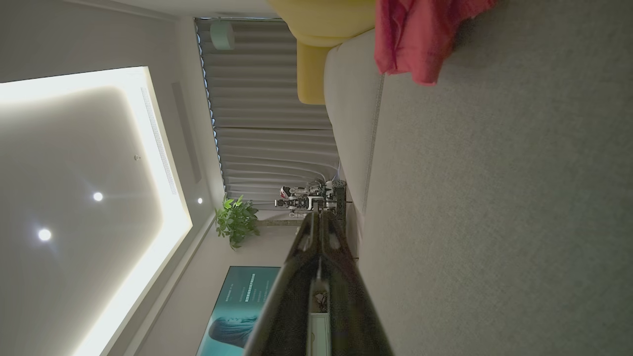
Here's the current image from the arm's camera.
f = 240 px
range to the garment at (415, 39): 16.8 centimetres
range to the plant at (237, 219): 395.3 centimetres
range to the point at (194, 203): 414.3 centimetres
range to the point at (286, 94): 375.9 centimetres
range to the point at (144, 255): 294.0 centimetres
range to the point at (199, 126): 401.2 centimetres
